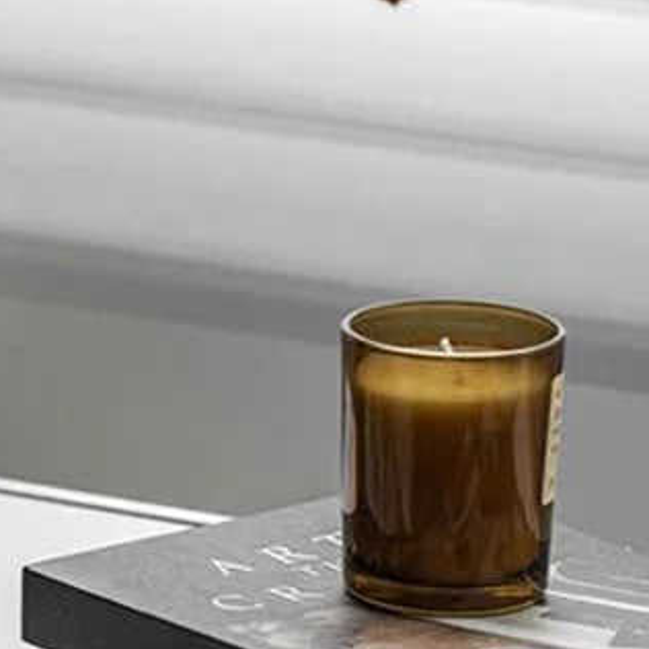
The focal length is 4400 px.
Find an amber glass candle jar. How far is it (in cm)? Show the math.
Pixel: (448, 456)
Opposite edges: (444, 613), (452, 304)
Span in the image = sqrt((452 - 444)^2 + (613 - 304)^2) = 309 px
Physical span ≈ 9.9 cm
Distance = focal length * physical span / span in the image = 4400 * 9.9 / 309 = 141.0 cm
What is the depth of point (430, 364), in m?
1.416
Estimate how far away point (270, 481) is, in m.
1.725
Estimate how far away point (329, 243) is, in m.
1.705
